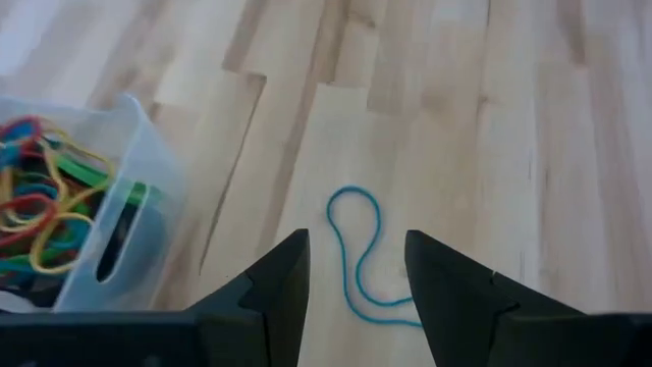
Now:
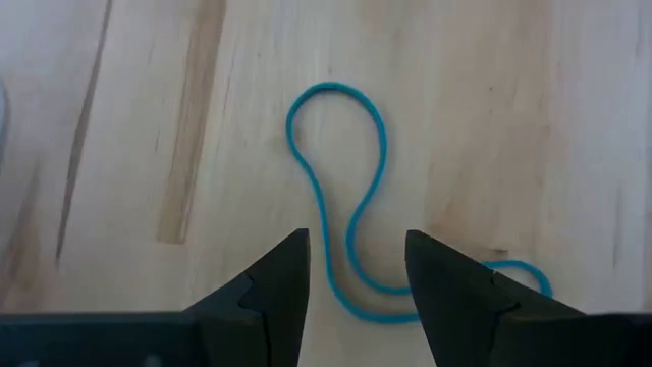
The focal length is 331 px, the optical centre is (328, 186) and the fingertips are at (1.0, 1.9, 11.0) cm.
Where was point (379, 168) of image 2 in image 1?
[376, 234]
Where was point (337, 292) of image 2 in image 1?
[350, 304]
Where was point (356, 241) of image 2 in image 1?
[361, 274]
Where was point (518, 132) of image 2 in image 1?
[457, 219]
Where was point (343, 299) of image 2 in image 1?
[354, 309]
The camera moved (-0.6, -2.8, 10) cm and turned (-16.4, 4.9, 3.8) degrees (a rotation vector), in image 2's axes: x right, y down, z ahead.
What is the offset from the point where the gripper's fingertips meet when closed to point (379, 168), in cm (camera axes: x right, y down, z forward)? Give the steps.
Match in image 1: (376, 234)
Lens distortion: small
Without the rotation = (376, 234) rotated by (16.4, -4.9, -3.8) degrees = (347, 136)
Disparity in x = 347 - 379 = -32 px
Pixels from centre = 347 - 328 = 19 px
Depth = (focal length * move right - pixels from centre * move ahead) / disparity = (331 * (-0.6) - 19 * 10) / (-32) = (-198.6 - 190) / (-32) = -388.6 / (-32) = 12.1 cm
Right of the camera = (x - centre x) * depth / focal length = (379 - 328) * 12.1 / 331 = 1.9 cm
Down from the camera = (y - centre y) * depth / focal length = (168 - 186) * 12.1 / 331 = -0.7 cm
From the fingertips = (right, down, depth) - fingertips = (1.9, -0.7, 12.1) - (1.0, 1.9, 11.0) = (0.9, -2.6, 1.1) cm
Between the fingers? no
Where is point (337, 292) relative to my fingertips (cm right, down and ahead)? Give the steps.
Match in image 1: (350, 304)
Lens distortion: small
Without the rotation = (350, 304) rotated by (16.4, -4.9, -3.8) degrees = (325, 204)
Disparity in y = 204 - 292 = -88 px
Pixels from centre = 204 - 186 = 18 px
Depth = (focal length * move down - pixels from centre * move ahead) / disparity = (331 * (-2.8) - 18 * 10) / (-88) = (-926.8 - 180) / (-88) = -1106.8 / (-88) = 12.6 cm
Right of the camera = (x - centre x) * depth / focal length = (337 - 328) * 12.6 / 331 = 0.3 cm
Down from the camera = (y - centre y) * depth / focal length = (292 - 186) * 12.6 / 331 = 4.0 cm
From the fingertips = (right, down, depth) - fingertips = (0.3, 4.0, 12.6) - (1.0, 1.9, 11.0) = (-0.7, 2.1, 1.6) cm
Between the fingers? no
